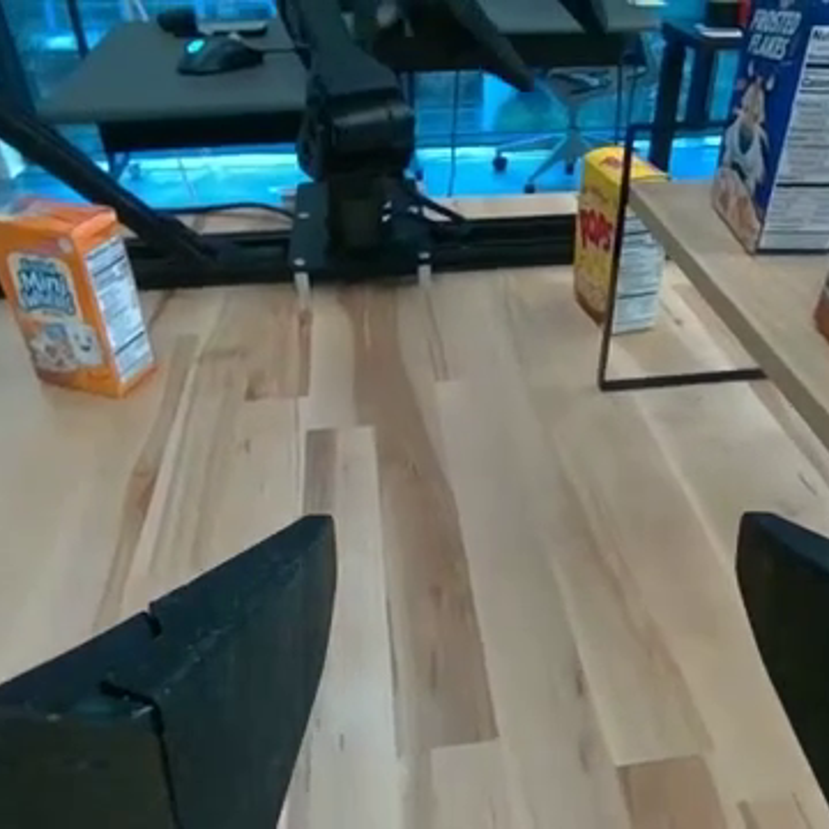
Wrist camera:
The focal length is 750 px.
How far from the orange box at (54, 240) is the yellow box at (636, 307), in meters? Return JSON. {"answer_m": 0.40}
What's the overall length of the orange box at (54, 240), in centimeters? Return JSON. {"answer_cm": 13}
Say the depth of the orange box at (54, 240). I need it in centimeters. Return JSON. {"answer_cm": 45}
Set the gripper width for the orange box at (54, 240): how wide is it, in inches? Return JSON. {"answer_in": 3}
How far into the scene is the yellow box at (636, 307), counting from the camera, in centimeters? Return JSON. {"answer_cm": 58}
